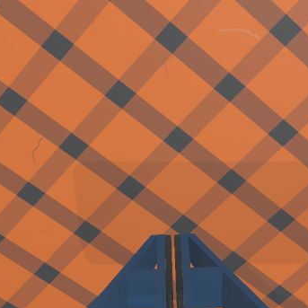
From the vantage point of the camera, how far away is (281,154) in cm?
15.7

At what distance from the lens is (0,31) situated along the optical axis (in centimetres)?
14.1

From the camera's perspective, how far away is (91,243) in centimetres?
17.2

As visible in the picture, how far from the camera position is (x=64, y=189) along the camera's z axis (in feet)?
0.535

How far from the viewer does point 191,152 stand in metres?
0.157

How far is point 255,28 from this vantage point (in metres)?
0.140

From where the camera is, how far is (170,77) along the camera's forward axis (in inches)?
5.76
